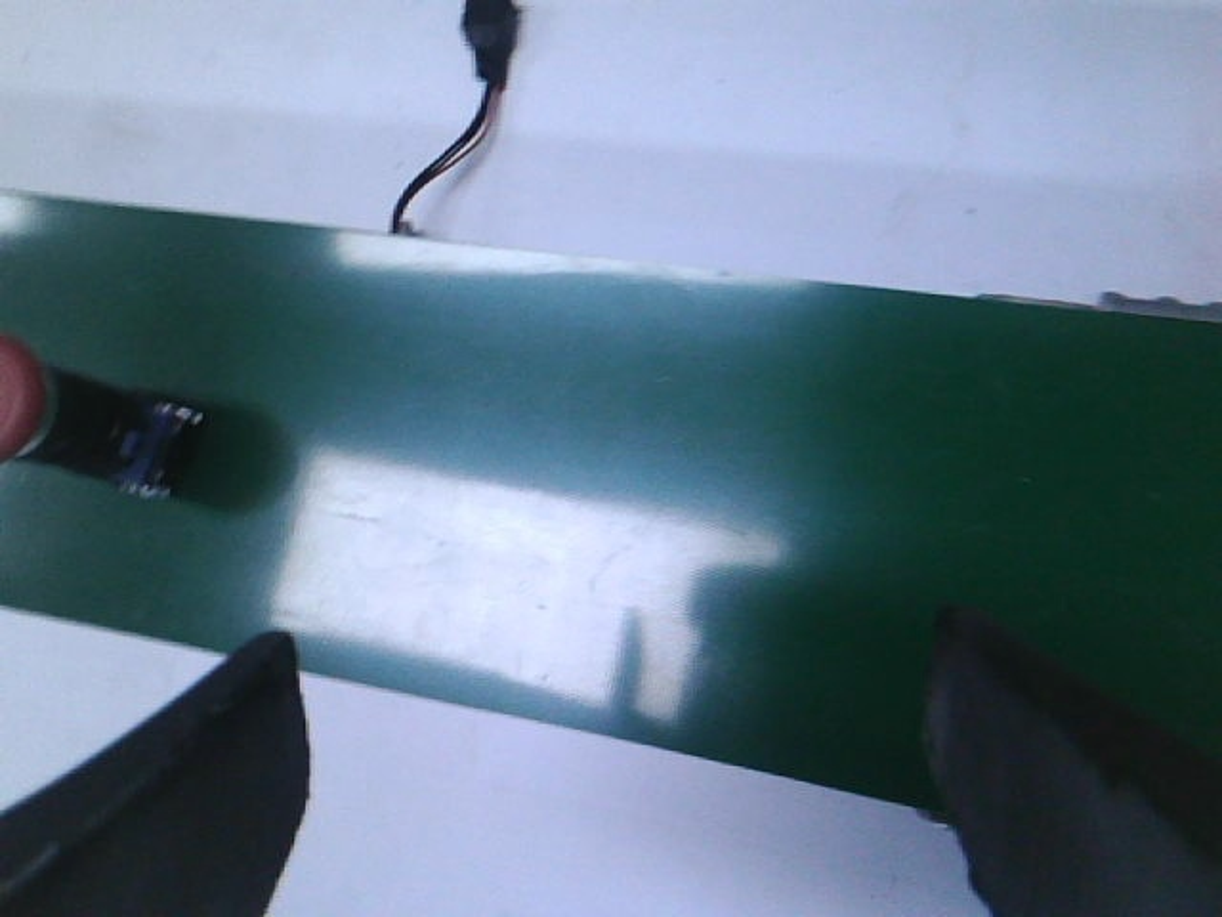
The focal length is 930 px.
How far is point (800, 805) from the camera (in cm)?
32.5
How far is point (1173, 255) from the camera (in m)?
0.337
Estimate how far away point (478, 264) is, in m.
0.301
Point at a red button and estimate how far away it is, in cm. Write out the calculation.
Position in the image: (23, 386)
Edge pixels: (22, 344), (22, 449)
Apparent span = 449 - 344 = 105 px
Actual span ≈ 2.8 cm
Depth = focal length * actual span / apparent span = 930 * 2.8 / 105 = 24.8 cm
